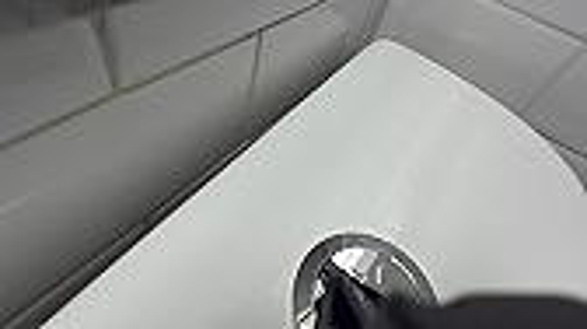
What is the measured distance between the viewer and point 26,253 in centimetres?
15.1

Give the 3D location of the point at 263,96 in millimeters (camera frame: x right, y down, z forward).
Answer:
(-20, -62, 251)

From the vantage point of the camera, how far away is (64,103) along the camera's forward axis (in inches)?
4.87

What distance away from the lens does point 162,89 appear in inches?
6.33

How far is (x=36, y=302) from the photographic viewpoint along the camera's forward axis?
0.177 m

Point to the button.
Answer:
(386, 257)

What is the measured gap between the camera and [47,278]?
0.172 metres

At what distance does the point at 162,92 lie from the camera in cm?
16.2

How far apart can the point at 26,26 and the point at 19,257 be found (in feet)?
0.360

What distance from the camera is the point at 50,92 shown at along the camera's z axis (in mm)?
117

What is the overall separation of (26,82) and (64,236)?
0.296 ft

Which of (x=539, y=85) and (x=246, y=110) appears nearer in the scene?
(x=246, y=110)

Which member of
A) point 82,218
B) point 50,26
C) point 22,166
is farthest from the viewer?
point 82,218

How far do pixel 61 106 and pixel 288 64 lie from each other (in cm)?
17.0

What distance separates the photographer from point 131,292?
188 mm

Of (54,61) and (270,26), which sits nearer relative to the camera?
(54,61)

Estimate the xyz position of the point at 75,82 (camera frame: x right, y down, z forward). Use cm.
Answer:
(-8.4, -3.6, 12.2)

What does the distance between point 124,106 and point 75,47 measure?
3.7 centimetres
